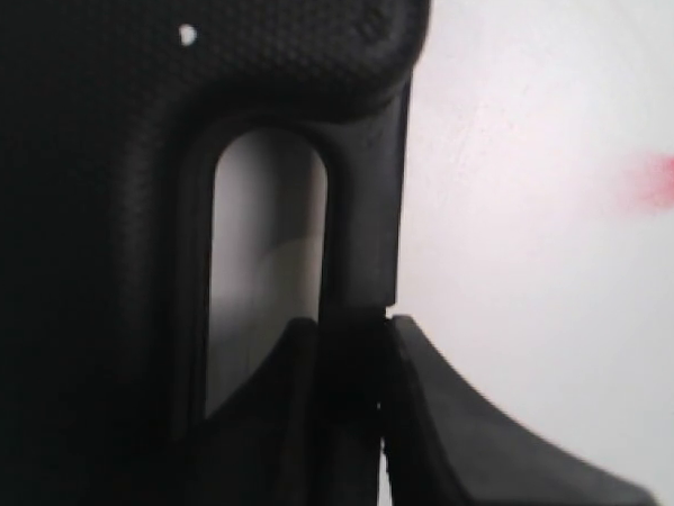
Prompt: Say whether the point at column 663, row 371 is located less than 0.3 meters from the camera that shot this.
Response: yes

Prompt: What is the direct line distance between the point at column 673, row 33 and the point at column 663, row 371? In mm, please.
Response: about 95 millimeters

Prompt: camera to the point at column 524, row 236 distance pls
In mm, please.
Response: about 150 millimeters

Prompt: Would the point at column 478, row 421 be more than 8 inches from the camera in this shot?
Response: no

